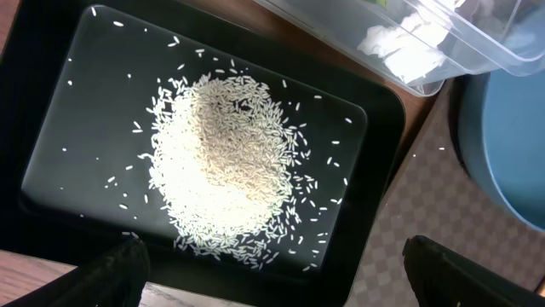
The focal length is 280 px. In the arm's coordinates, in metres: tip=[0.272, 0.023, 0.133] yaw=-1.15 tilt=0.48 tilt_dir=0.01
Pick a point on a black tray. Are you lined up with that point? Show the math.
Black tray: pixel (55, 235)
Going straight down, the gripper lands at: (239, 191)
Error right in the picture: about -0.135 m
Error up in the picture: about -0.030 m
Picture right, in the arm's axes = (cos(yaw), sin(yaw)) = (cos(-1.15), sin(-1.15)) = (0.408, -0.913)
Picture up, in the arm's axes = (-sin(yaw), cos(yaw)) = (0.913, 0.408)
Move = error right * picture right + error up * picture up = -0.135 * (0.408, -0.913) + (-0.030) * (0.913, 0.408) = (-0.082, 0.111) m
Target = tip + move = (0.272, 0.023) + (-0.082, 0.111) = (0.190, 0.134) m
Distance to move = sqrt((-0.082)^2 + 0.111^2) = 0.138 m
Lined up (within 0.02 m)? 0.138 >= 0.02, so no
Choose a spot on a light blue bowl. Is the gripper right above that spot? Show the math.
Light blue bowl: pixel (502, 107)
Going straight down, the gripper lands at: (239, 191)
Error right in the picture: about 0.262 m
Error up in the picture: about 0.080 m
Picture right, in the arm's axes = (cos(yaw), sin(yaw)) = (cos(-1.15), sin(-1.15)) = (0.408, -0.913)
Picture up, in the arm's axes = (-sin(yaw), cos(yaw)) = (0.913, 0.408)
Move = error right * picture right + error up * picture up = 0.262 * (0.408, -0.913) + 0.080 * (0.913, 0.408) = (0.180, -0.207) m
Target = tip + move = (0.272, 0.023) + (0.180, -0.207) = (0.452, -0.184) m
Distance to move = sqrt(0.180^2 + (-0.207)^2) = 0.274 m
Lined up (within 0.02 m)? 0.274 >= 0.02, so no
